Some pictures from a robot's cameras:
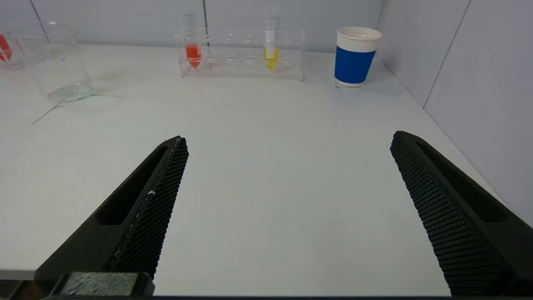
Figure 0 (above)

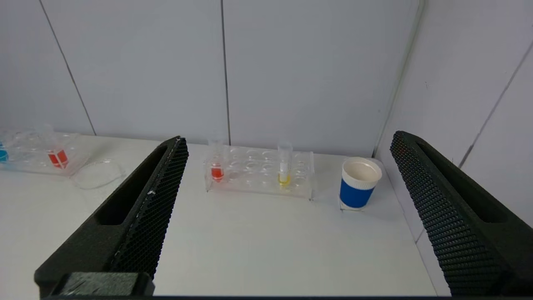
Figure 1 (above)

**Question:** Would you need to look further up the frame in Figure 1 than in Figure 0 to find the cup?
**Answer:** no

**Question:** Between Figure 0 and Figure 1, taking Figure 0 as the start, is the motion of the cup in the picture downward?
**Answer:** yes

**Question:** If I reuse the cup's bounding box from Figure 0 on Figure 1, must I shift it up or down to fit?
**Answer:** down

